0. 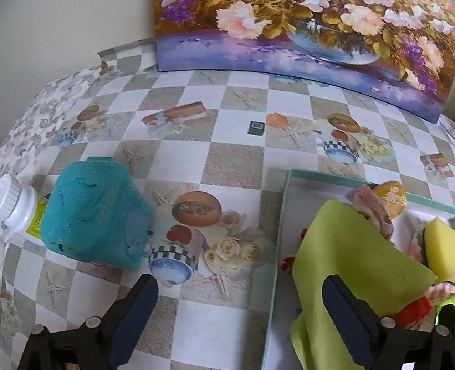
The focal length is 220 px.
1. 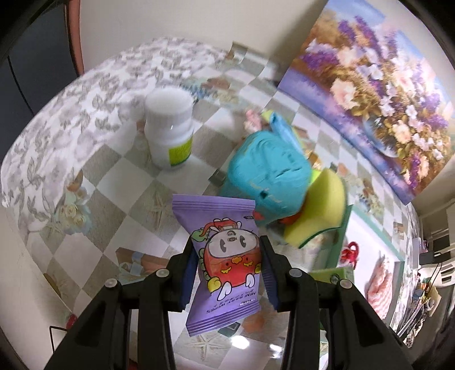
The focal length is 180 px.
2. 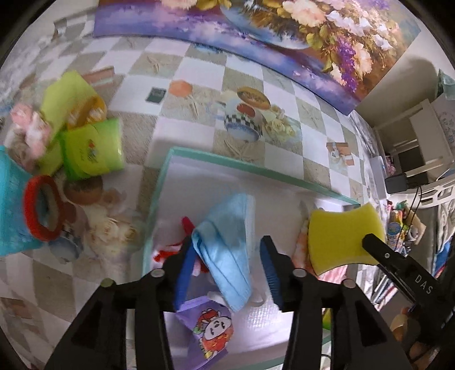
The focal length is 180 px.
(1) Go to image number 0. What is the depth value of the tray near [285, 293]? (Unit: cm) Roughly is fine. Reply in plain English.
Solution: Looking through the camera, the tray near [285, 293] is about 17 cm away.
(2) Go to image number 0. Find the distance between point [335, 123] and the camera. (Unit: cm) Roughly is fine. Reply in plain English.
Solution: The picture puts point [335, 123] at a depth of 28 cm.
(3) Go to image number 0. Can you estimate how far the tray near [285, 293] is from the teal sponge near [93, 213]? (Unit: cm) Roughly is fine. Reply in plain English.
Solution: The real-world distance between the teal sponge near [93, 213] and the tray near [285, 293] is approximately 17 cm.
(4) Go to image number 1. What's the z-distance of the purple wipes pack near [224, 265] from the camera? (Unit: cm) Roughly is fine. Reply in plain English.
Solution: The distance from the camera to the purple wipes pack near [224, 265] is 9 cm.
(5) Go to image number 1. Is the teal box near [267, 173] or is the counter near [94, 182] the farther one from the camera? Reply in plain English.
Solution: For the teal box near [267, 173] versus the counter near [94, 182], the deeper object is the counter.
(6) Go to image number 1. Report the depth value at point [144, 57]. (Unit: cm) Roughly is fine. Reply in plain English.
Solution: The distance between the lens and point [144, 57] is 33 cm.
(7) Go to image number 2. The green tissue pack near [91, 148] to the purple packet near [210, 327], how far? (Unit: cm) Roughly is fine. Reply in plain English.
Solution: The green tissue pack near [91, 148] and the purple packet near [210, 327] are 18 cm apart.
